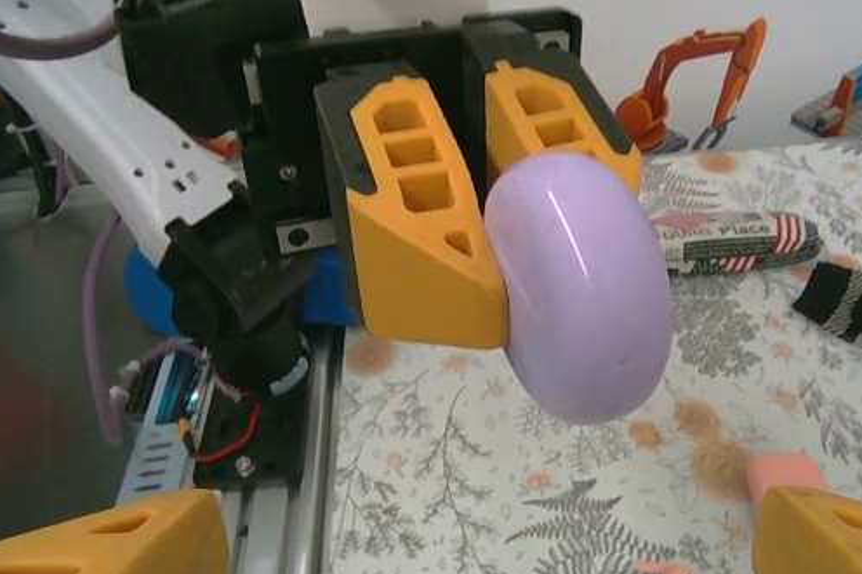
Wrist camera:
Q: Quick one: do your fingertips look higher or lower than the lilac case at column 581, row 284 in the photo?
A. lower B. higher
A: A.
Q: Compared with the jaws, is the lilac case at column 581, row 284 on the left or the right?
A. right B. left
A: A.
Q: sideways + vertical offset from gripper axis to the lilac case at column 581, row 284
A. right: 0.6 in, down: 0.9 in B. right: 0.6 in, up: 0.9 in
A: B.
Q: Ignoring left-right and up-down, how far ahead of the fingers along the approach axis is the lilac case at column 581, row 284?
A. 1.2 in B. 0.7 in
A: A.
